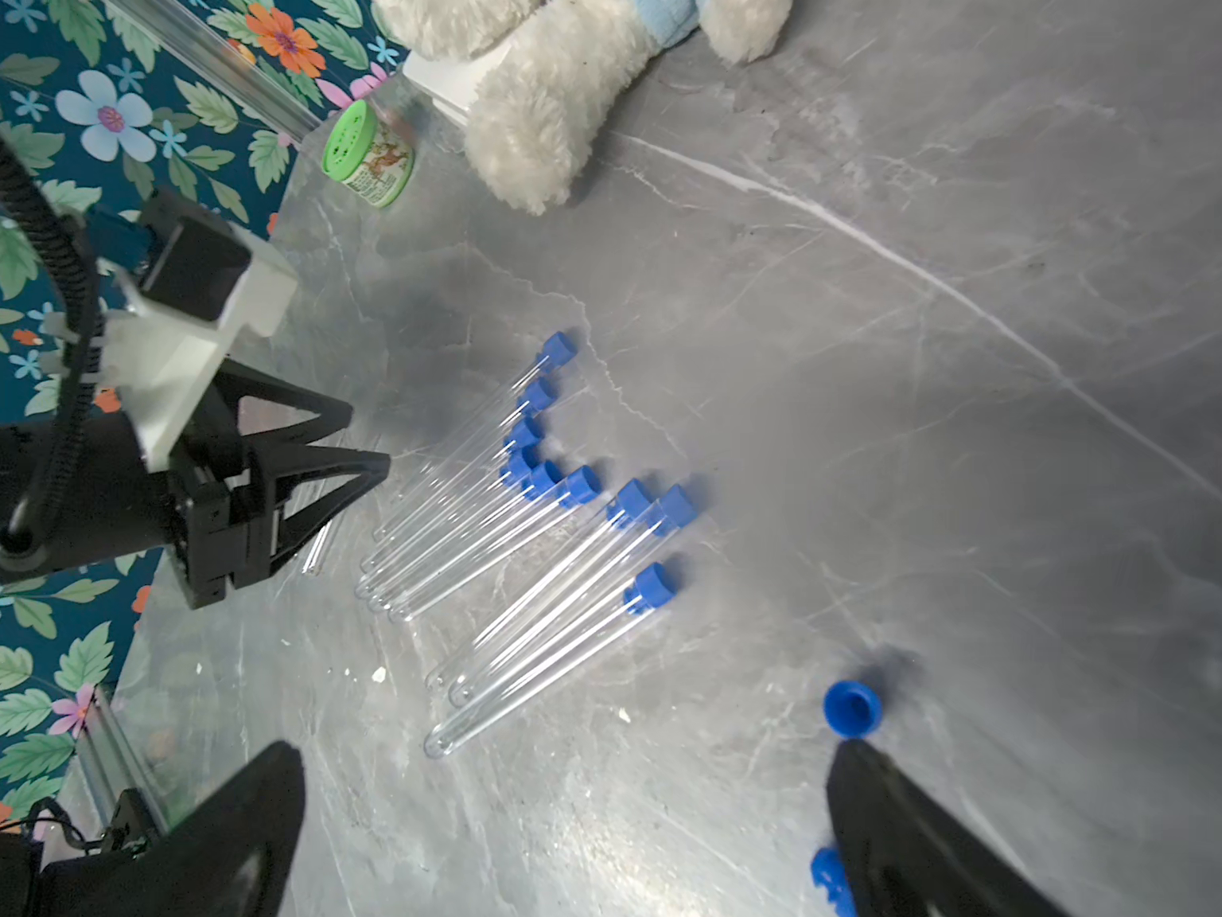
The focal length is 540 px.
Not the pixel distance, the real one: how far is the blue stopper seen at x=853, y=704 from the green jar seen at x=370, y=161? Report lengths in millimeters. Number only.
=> 497
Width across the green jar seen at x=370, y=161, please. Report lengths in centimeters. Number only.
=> 7.5
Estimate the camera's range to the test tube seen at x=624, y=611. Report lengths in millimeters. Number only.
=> 234
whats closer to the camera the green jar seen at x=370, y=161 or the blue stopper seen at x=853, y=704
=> blue stopper
